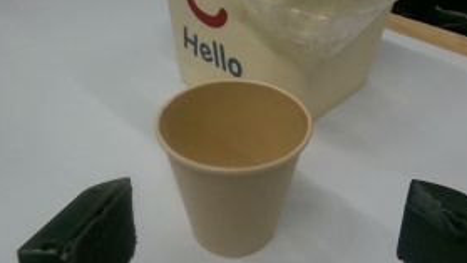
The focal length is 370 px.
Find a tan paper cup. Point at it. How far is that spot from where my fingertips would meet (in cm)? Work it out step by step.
Where the fingertips would meet: pixel (259, 205), depth ~ 11.2 cm
Tan paper cup: pixel (235, 124), depth ~ 21.5 cm
Forward = object depth - fingertip depth = 21.5 - 11.2 = 10.3 cm
Right of the fingertips ~ -0.6 cm
Down from the fingertips ~ -4.1 cm
Distance = sqrt(forward**2 + right**2 + down**2) = sqrt(10.3**2 + (-0.6)**2 + (-4.1)**2) = 11.1 cm
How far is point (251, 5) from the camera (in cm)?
22.0
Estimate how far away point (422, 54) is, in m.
0.386
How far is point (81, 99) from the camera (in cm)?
33.3
